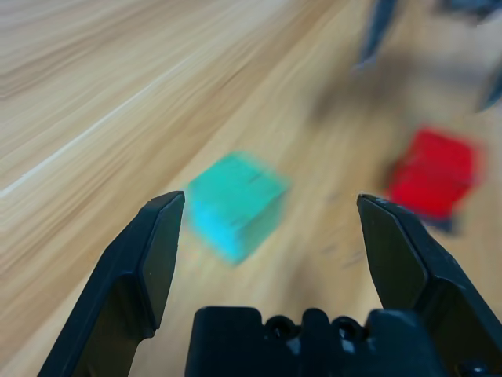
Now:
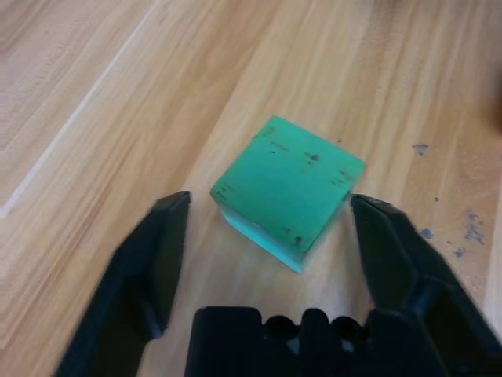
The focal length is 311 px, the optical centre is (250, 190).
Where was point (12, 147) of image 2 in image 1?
[14, 154]
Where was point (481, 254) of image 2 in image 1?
[362, 269]
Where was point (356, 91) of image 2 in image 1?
[292, 158]
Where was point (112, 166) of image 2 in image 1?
[99, 180]
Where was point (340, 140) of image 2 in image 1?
hidden
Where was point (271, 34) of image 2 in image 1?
[238, 114]
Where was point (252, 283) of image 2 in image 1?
[197, 274]
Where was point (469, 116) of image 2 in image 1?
[363, 184]
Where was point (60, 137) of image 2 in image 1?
[59, 153]
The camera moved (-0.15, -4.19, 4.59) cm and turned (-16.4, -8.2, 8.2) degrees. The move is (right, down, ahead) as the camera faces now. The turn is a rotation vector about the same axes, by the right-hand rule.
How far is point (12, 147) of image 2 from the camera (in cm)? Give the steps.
In image 1: (14, 154)
Lens distortion: small
Without the rotation = (14, 154) rotated by (16.4, 8.2, -8.2) degrees = (58, 97)
Parallax in y = 97 - 147 = -50 px
Pixels from centre = 97 - 190 = -93 px
Depth = (focal length * move down - pixels from centre * move ahead) / parallax = (311 * (-4.19) - (-93) * 4.59) / (-50) = (-1303.09 - (-426.87)) / (-50) = -876.22 / (-50) = 17.5 cm
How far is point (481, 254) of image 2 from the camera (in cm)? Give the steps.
In image 1: (362, 269)
Lens distortion: small
Without the rotation = (362, 269) rotated by (16.4, 8.2, -8.2) degrees = (416, 160)
Parallax in y = 160 - 254 = -94 px
Pixels from centre = 160 - 190 = -30 px
Depth = (focal length * move down - pixels from centre * move ahead) / parallax = (311 * (-4.19) - (-30) * 4.59) / (-94) = (-1303.09 - (-137.7)) / (-94) = -1165.39 / (-94) = 12.4 cm
